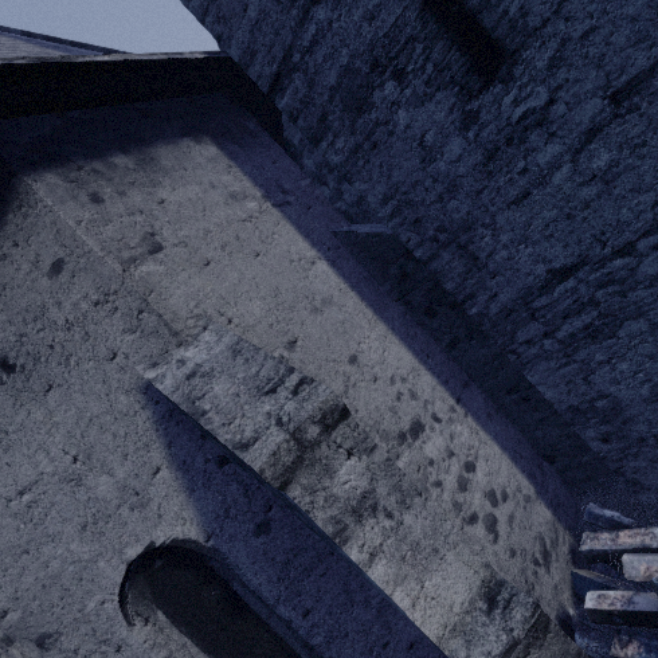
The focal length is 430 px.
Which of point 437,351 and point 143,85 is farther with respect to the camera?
point 437,351

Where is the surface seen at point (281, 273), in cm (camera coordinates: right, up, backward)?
(-48, 58, -456)

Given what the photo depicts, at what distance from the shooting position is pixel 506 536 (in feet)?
14.7

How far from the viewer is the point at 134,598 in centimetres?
394

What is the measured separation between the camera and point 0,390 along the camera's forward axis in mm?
3698

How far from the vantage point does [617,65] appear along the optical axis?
3.04 m

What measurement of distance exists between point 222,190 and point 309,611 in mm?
4156

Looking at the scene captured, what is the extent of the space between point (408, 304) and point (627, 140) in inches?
111

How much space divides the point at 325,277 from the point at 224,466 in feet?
7.52

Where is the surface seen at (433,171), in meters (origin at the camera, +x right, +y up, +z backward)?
(1.02, 1.53, -4.11)

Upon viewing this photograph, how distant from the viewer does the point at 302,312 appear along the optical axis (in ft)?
14.6

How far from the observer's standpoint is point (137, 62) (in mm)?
3958

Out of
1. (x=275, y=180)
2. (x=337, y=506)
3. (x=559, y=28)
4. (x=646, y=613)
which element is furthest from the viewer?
(x=275, y=180)

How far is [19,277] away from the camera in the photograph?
142 inches

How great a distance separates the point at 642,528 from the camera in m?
4.34

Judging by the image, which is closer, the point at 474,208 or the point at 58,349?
the point at 58,349

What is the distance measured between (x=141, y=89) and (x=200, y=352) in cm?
283

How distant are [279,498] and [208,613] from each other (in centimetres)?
153

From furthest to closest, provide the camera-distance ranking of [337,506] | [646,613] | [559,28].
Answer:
[646,613] → [559,28] → [337,506]

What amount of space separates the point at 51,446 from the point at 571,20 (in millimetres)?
5232

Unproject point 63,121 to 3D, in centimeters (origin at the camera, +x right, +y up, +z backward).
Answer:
(-231, 182, -402)

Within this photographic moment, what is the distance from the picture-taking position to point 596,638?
4127 mm
